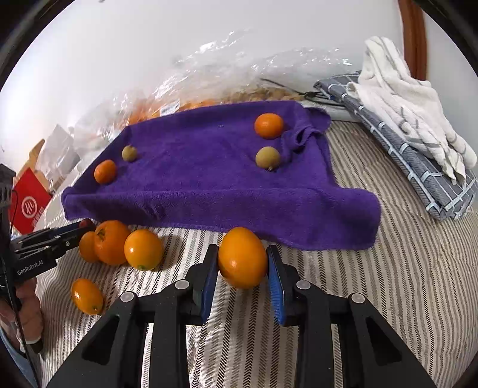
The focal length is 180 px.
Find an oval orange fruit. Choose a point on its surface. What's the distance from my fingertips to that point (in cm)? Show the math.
Where the fingertips would meet: at (244, 253), depth ≈ 12.9 cm
Oval orange fruit: at (242, 258), depth ≈ 10.0 cm
Ahead = object depth − fingertip depth = 10.0 − 12.9 = -2.9 cm
Right of the fingertips ≈ -0.1 cm
Down from the fingertips ≈ -0.5 cm
Total distance = √(ahead² + right² + down²) = √((-2.9)² + (-0.1)² + (-0.5)²) = 2.9 cm
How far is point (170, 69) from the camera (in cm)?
34.0
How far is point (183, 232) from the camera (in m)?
0.157
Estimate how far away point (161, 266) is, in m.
0.137
